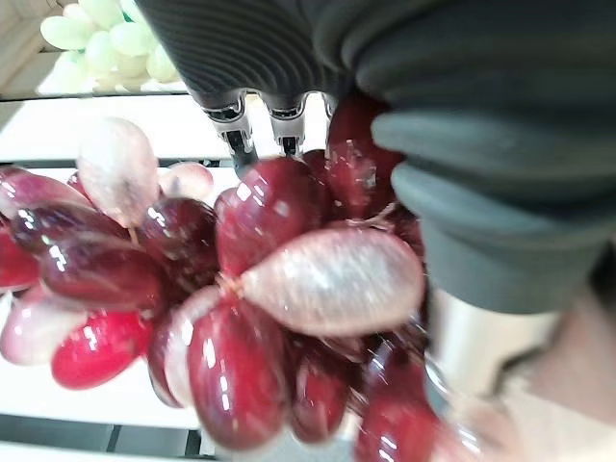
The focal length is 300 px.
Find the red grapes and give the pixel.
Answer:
(288, 290)

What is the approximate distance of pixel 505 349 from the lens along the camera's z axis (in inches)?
2.80

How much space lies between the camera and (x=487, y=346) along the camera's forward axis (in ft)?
0.234

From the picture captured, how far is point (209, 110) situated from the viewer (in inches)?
4.00

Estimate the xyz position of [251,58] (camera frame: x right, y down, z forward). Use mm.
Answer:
(-15, -48, 75)

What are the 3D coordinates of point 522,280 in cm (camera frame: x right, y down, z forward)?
(4.0, 0.6, 5.9)

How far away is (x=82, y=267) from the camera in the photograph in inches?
3.55

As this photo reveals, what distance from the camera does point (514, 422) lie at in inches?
3.14

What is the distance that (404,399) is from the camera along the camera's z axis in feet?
0.303

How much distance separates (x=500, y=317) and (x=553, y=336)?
0.030 m

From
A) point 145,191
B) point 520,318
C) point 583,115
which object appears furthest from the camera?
point 145,191

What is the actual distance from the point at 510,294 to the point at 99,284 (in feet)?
0.363

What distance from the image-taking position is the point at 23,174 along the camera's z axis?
11.4cm

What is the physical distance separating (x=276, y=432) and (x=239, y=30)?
99 mm

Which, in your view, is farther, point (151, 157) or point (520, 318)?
point (151, 157)

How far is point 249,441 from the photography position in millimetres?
79

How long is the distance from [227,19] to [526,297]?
0.084 meters
